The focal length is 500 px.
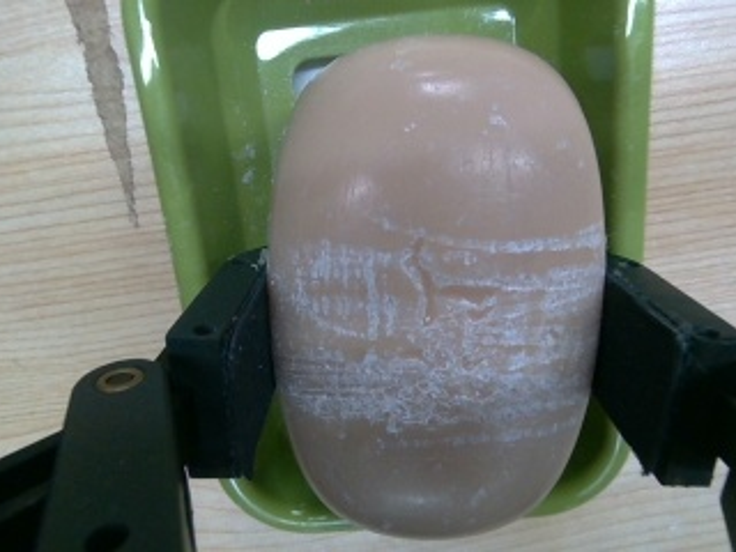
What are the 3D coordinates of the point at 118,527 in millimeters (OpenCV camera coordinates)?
(-23, 24, 47)

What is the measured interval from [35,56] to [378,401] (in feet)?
0.403

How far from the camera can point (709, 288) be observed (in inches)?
5.23

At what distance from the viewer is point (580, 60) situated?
0.325 feet

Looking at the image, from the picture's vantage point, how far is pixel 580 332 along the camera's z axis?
0.236 ft

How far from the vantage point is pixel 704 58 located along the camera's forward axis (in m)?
0.119

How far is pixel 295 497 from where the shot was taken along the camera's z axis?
114 millimetres

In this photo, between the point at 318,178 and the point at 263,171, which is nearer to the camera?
the point at 318,178

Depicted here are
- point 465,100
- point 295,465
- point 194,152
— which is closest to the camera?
point 465,100

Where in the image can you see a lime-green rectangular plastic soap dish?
(159, 150)

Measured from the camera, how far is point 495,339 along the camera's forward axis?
0.067 metres

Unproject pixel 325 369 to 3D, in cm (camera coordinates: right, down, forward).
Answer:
(-0.6, 1.3, 7.1)

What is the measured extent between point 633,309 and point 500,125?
0.111 feet

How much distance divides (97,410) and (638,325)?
75 millimetres

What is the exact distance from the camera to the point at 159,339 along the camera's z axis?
0.464ft

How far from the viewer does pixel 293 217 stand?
2.71 inches

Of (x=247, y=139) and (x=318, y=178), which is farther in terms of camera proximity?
(x=247, y=139)
